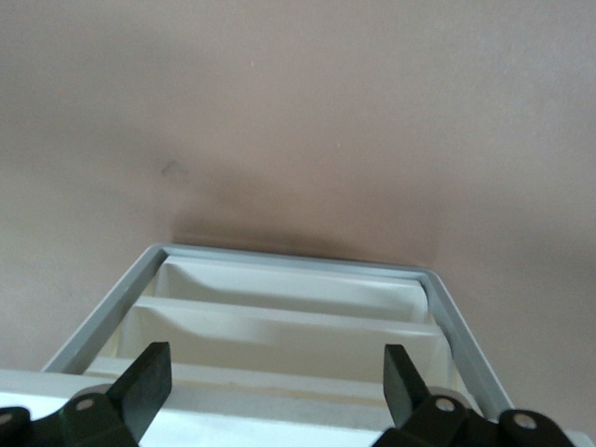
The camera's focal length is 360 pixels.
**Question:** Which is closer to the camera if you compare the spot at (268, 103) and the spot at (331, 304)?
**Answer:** the spot at (268, 103)

